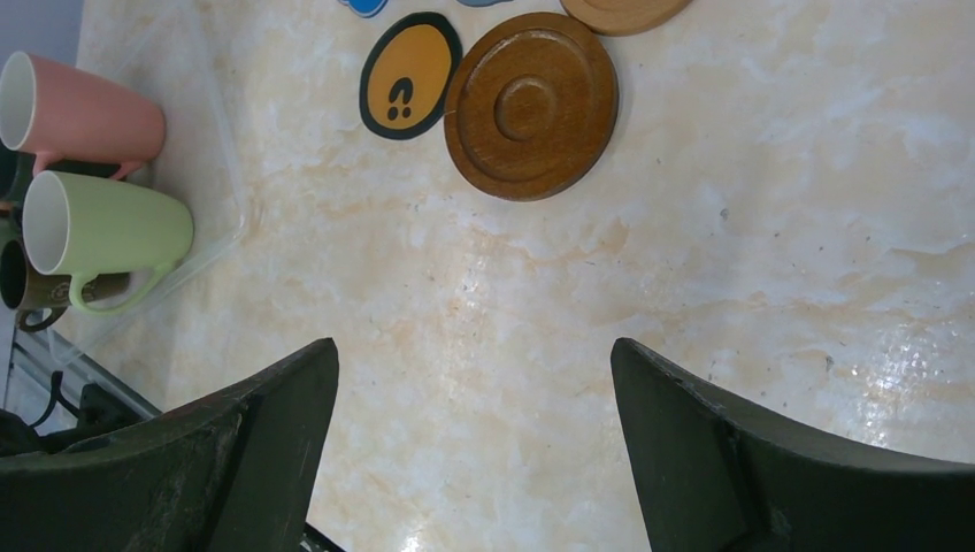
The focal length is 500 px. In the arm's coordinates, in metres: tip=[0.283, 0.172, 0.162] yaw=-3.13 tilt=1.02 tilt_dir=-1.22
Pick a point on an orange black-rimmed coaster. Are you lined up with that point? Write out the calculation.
Orange black-rimmed coaster: at (414, 56)
Spot straight below the gripper: (606, 331)
Gap right in the image ≈ -0.128 m
Gap up in the image ≈ 0.186 m
Image right, in the arm's axes = (cos(yaw), sin(yaw)) = (cos(-3.13), sin(-3.13)) = (-1.000, -0.012)
Image up, in the arm's axes = (-sin(yaw), cos(yaw)) = (0.012, -1.000)
Move = gap right × image right + gap up × image up = -0.128 × (-1.000, -0.012) + 0.186 × (0.012, -1.000) = (0.130, -0.184) m
Target = tip + move = (0.283, 0.172) + (0.130, -0.184) = (0.413, -0.012) m
Length of the move = √(0.130² + (-0.184)²) = 0.225 m
Lined up (within 0.02 m)? 0.225 ≥ 0.02, so no
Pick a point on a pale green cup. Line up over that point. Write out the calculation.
Pale green cup: at (106, 227)
Spot straight below the gripper: (606, 331)
Gap right in the image ≈ -0.374 m
Gap up in the image ≈ 0.076 m
Image right, in the arm's axes = (cos(yaw), sin(yaw)) = (cos(-3.13), sin(-3.13)) = (-1.000, -0.012)
Image up, in the arm's axes = (-sin(yaw), cos(yaw)) = (0.012, -1.000)
Move = gap right × image right + gap up × image up = -0.374 × (-1.000, -0.012) + 0.076 × (0.012, -1.000) = (0.375, -0.072) m
Target = tip + move = (0.283, 0.172) + (0.375, -0.072) = (0.658, 0.100) m
Length of the move = √(0.375² + (-0.072)²) = 0.382 m
Lined up to begin with (within 0.02 m)? 0.382 ≥ 0.02, so no
